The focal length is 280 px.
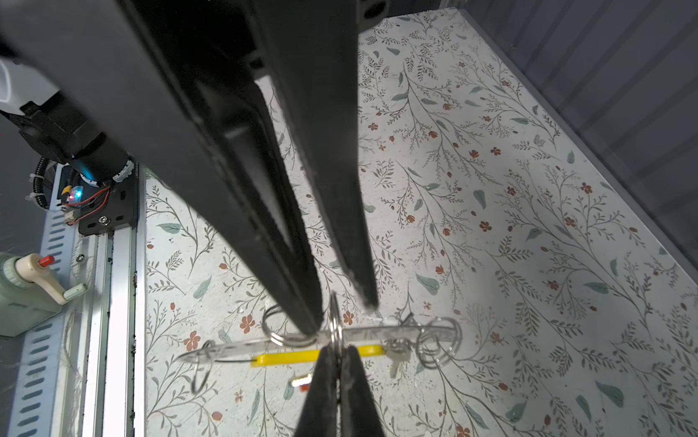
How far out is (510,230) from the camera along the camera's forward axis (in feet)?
1.39

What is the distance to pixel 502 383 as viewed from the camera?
0.34 metres

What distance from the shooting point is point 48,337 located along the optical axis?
32.2 centimetres

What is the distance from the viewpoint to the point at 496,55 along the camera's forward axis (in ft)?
1.97

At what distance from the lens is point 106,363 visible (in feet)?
1.07

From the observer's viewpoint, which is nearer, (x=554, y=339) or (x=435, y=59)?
(x=554, y=339)

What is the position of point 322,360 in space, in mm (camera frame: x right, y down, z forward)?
(-8, 39, 86)

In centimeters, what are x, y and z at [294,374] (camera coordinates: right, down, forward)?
(-6.3, 16.5, 33.0)

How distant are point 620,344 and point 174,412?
1.728 feet

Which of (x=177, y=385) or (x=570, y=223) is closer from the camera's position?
(x=177, y=385)

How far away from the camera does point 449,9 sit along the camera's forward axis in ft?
2.19

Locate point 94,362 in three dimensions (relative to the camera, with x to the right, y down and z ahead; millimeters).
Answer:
(-287, 152, 318)

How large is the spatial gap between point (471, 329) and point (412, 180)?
210 mm

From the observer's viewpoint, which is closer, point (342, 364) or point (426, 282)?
point (342, 364)

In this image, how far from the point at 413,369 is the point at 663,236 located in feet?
1.41

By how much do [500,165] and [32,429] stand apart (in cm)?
66.6

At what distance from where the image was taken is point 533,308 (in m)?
0.38

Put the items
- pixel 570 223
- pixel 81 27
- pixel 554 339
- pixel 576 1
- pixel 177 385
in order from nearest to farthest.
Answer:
1. pixel 81 27
2. pixel 177 385
3. pixel 554 339
4. pixel 570 223
5. pixel 576 1

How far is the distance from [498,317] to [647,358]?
0.578 feet

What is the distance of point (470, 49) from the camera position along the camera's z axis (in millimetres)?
605

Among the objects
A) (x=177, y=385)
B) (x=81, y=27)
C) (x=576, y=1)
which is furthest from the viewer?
(x=576, y=1)

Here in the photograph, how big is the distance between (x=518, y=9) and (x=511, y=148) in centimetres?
31.6

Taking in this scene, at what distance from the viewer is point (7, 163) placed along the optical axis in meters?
0.41
